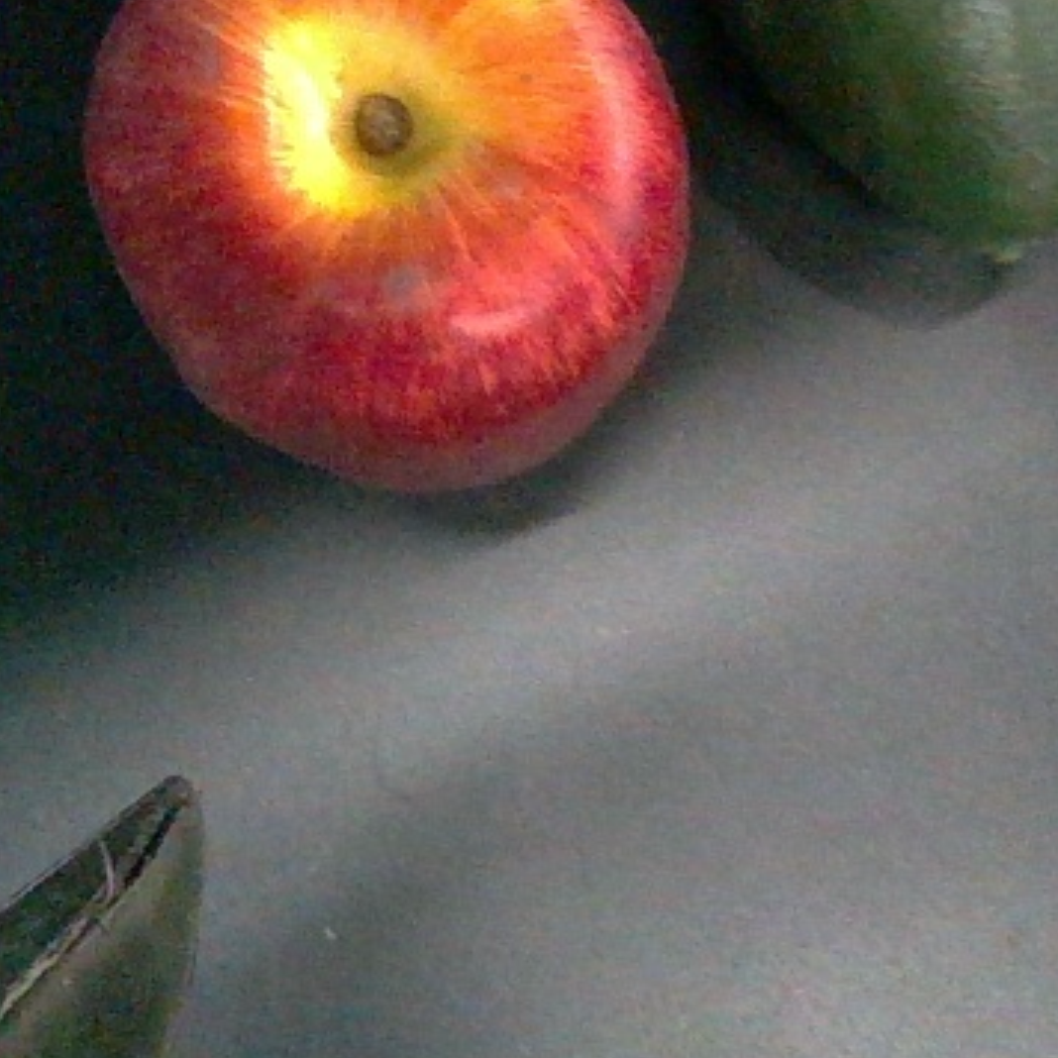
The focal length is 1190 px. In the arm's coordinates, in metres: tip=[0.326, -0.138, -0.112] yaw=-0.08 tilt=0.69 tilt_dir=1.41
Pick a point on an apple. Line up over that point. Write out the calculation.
Apple: pixel (384, 164)
Going straight down, the gripper lands at: (590, 791)
Offset right in the image: about -0.031 m
Offset up in the image: about 0.071 m
Image right, in the arm's axes = (cos(yaw), sin(yaw)) = (cos(-0.08), sin(-0.08)) = (0.997, -0.080)
Image up, in the arm's axes = (-sin(yaw), cos(yaw)) = (0.080, 0.997)
Move = offset right * image right + offset up * image up = -0.031 * (0.997, -0.080) + 0.071 * (0.080, 0.997) = (-0.025, 0.073) m
New position = tip + move = (0.326, -0.138) + (-0.025, 0.073) = (0.301, -0.065) m
Distance to move = sqrt((-0.025)^2 + 0.073^2) = 0.077 m
Lined up before moving (within 0.02 m)? 0.077 >= 0.02, so no
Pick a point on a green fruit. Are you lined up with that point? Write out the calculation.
Green fruit: pixel (922, 13)
Going straight down, the gripper lands at: (590, 791)
Offset right in the image: about 0.037 m
Offset up in the image: about 0.105 m
Image right, in the arm's axes = (cos(yaw), sin(yaw)) = (cos(-0.08), sin(-0.08)) = (0.997, -0.080)
Image up, in the arm's axes = (-sin(yaw), cos(yaw)) = (0.080, 0.997)
Move = offset right * image right + offset up * image up = 0.037 * (0.997, -0.080) + 0.105 * (0.080, 0.997) = (0.045, 0.102) m
New position = tip + move = (0.326, -0.138) + (0.045, 0.102) = (0.371, -0.036) m
Distance to move = sqrt(0.045^2 + 0.102^2) = 0.111 m
Lined up (within 0.02 m)? 0.111 >= 0.02, so no
